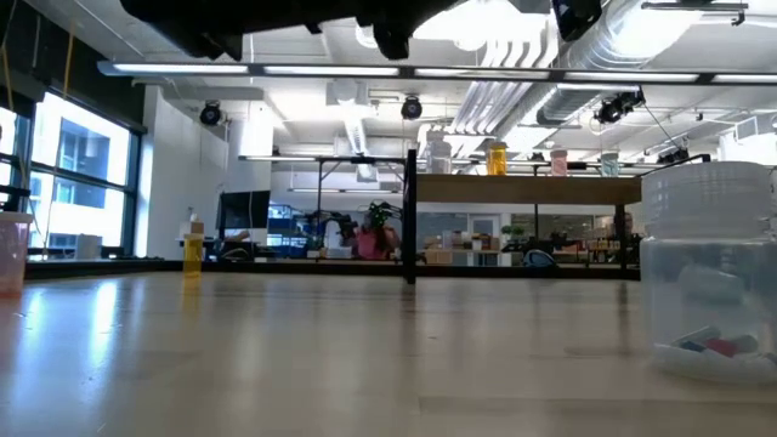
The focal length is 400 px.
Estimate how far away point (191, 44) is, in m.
0.330
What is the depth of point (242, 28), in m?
0.311
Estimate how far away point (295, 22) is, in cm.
30.6
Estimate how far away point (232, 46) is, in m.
0.310
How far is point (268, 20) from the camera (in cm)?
30.2
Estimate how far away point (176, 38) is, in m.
0.321
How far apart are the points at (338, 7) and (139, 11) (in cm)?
15.1
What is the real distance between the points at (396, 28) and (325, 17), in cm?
6.9
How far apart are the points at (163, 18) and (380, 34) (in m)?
0.172
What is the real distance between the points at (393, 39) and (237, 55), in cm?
13.3
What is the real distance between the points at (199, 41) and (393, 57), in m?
0.170
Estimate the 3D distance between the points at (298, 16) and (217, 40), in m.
0.062
